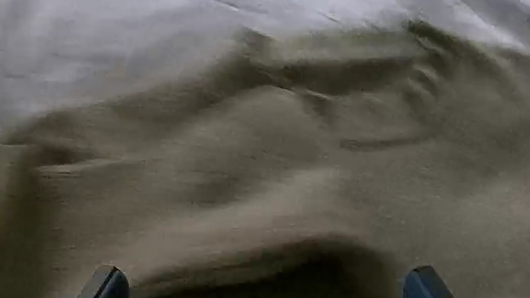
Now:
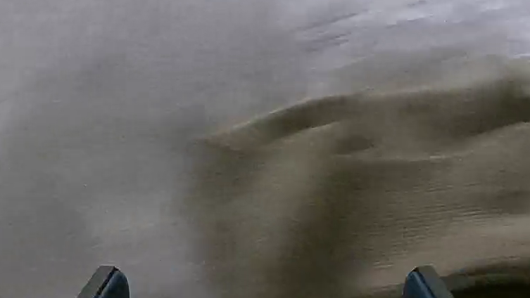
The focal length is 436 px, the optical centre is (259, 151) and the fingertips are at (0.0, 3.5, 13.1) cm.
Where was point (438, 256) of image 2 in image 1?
[128, 264]
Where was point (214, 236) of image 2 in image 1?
out of view
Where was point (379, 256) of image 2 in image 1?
[70, 271]
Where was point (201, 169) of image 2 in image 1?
out of view
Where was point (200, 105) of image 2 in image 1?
out of view
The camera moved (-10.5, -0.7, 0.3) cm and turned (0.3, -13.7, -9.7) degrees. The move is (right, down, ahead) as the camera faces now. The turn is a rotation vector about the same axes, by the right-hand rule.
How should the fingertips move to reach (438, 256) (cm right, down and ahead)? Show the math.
Same point in image 1: (128, 264)
Lens distortion: too large to triangulate
Depth by eye: about 19.9 cm
Right of the camera: about 8.9 cm
Down from the camera: about 5.3 cm
Offset = (right, down, depth) - fingertips = (8.9, 5.3, 19.9) - (0.0, 3.5, 13.1) = (8.9, 1.8, 6.8) cm
Between the fingers? no
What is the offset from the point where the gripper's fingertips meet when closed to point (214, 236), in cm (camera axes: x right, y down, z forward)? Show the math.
Same point in image 1: out of view, so can't triangulate
Depth by eye: about 20.8 cm
Right of the camera: about -2.2 cm
Down from the camera: about 4.2 cm
Offset = (right, down, depth) - fingertips = (-2.2, 4.2, 20.8) - (0.0, 3.5, 13.1) = (-2.2, 0.7, 7.7) cm
Between the fingers? no
